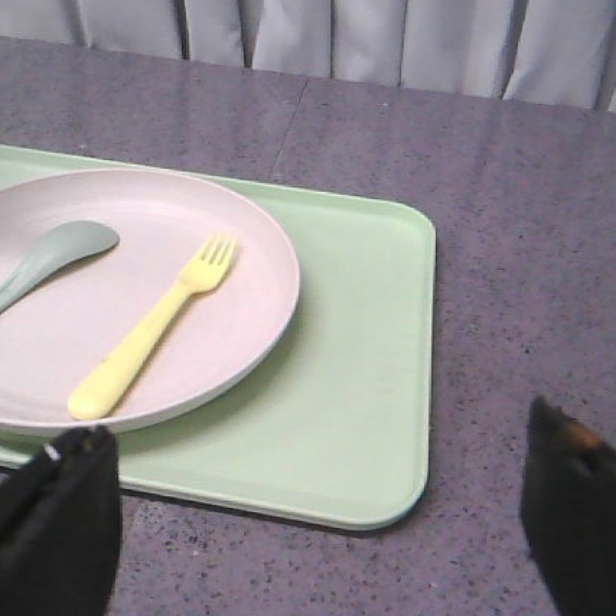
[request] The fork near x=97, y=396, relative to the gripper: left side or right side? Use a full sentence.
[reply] In the photo, the fork near x=97, y=396 is found to the left of the gripper.
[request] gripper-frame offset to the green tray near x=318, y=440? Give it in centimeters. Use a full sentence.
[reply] The hand-frame displacement from the fingertips to the green tray near x=318, y=440 is 0.3cm to the right, 13.0cm down and 20.7cm forward.
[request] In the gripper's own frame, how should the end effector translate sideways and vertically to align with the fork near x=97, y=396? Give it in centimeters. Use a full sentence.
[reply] To line the gripper up with the fork near x=97, y=396 in its own frame, it should move 10.8cm to the left and 11.0cm down.
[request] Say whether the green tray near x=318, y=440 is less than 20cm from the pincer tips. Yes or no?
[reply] no
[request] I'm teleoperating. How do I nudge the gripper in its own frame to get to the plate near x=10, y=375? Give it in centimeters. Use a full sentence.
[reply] Using the gripper's own axes, the move from the fingertips to the plate near x=10, y=375 is 15.8cm to the left, 10.8cm down and 23.3cm forward.
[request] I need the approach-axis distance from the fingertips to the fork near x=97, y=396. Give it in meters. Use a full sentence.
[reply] The fork near x=97, y=396 lies ahead of the gripper tips, along the gripper axis, by 0.217m.
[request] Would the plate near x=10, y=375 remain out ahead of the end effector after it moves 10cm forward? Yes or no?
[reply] yes
